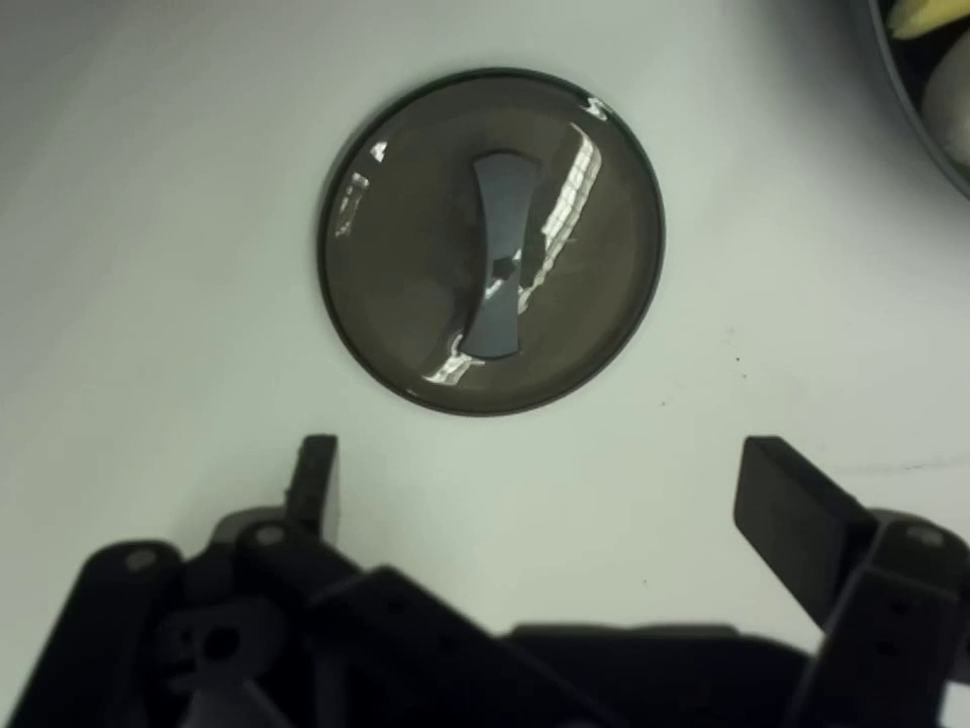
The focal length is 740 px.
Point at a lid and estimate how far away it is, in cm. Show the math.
Position in the image: (493, 220)
Endpoints: (491, 70), (491, 414)
Size in the image = 414 - 70 = 344 px
True size ≈ 11.3 cm
Depth = focal length · true size / size in the image = 740 · 11.3 / 344 = 24.3 cm
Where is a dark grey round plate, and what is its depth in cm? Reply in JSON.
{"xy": [901, 59], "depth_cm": 21.5}
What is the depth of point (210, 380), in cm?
25.0
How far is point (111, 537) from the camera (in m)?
0.270
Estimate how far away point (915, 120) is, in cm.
20.0
